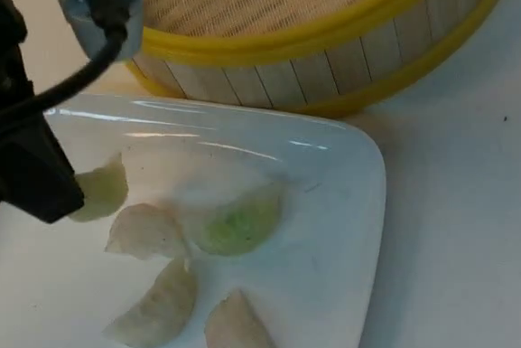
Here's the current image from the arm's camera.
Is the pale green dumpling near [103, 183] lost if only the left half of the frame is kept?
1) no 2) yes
1)

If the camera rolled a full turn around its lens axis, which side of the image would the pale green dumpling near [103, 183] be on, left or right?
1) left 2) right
1)

